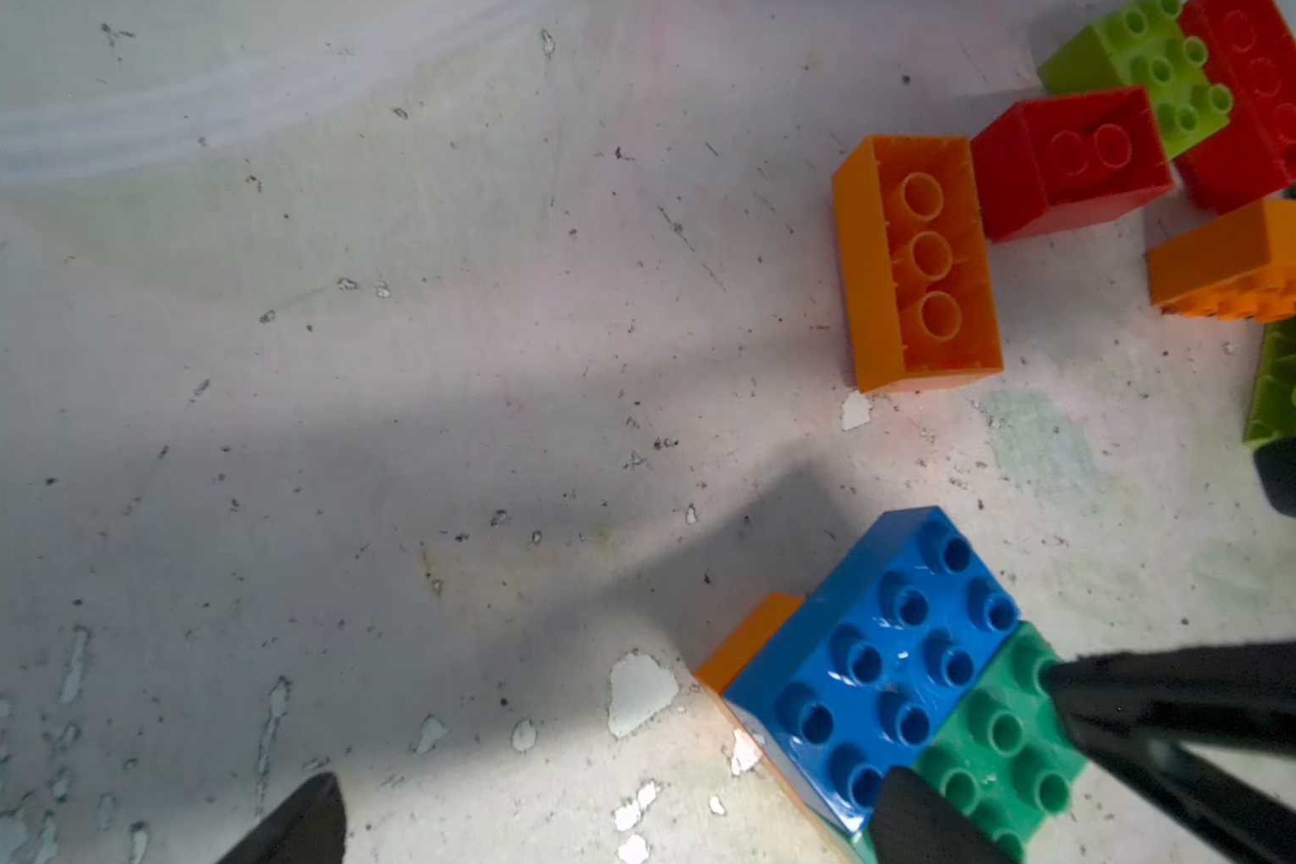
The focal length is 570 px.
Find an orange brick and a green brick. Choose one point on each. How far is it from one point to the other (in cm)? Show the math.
Orange brick: pixel (923, 321), depth ≈ 15.8 cm
Green brick: pixel (1001, 763), depth ≈ 12.2 cm
Gap in the image plane ≈ 9.7 cm
Depth gap = 15.8 - 12.2 = 3.6 cm
Distance = sqrt(gap in the image plane^2 + depth gap^2) = sqrt(9.7^2 + 3.6^2) = 10.3 cm
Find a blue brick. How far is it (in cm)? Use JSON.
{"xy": [856, 682], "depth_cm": 11.5}
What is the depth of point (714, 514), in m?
0.16
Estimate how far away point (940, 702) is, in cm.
11.9
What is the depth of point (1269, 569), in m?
0.19
